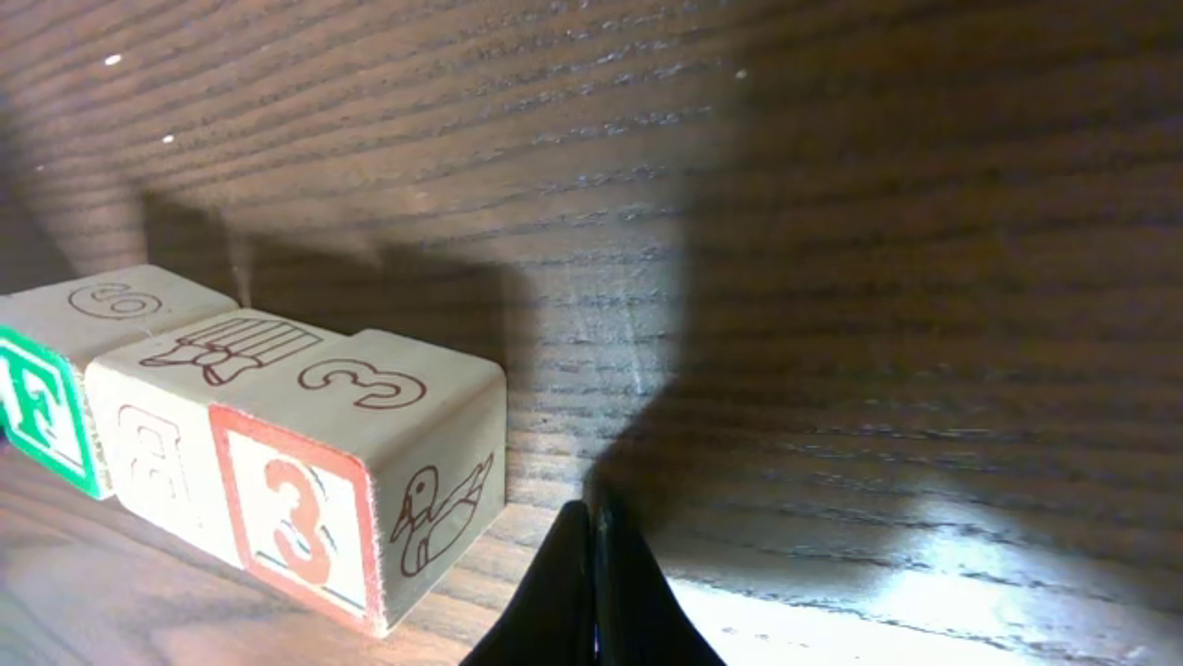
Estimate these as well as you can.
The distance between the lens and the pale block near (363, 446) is 7.2 cm.
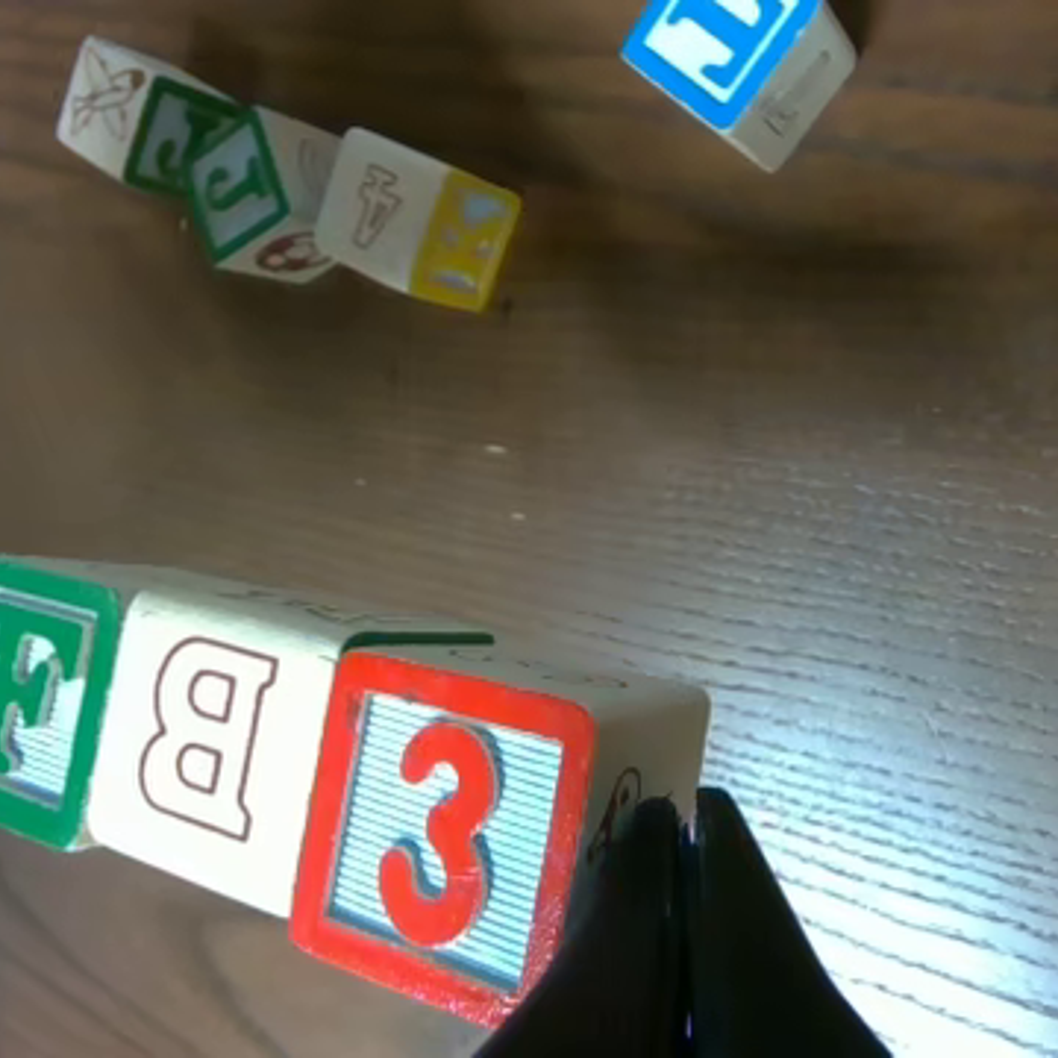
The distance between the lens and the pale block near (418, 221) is 20.7 cm.
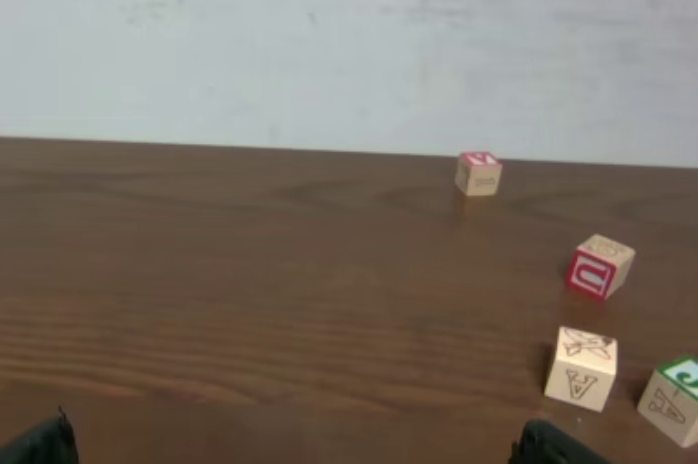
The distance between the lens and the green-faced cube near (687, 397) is 29.1 cm.
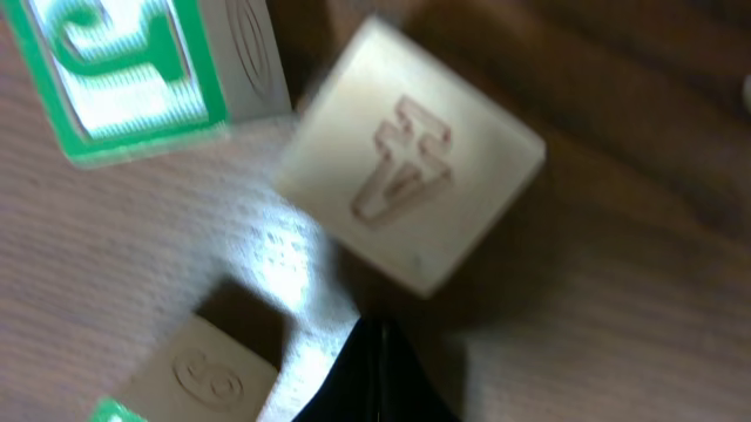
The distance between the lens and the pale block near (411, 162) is 5.2 cm.
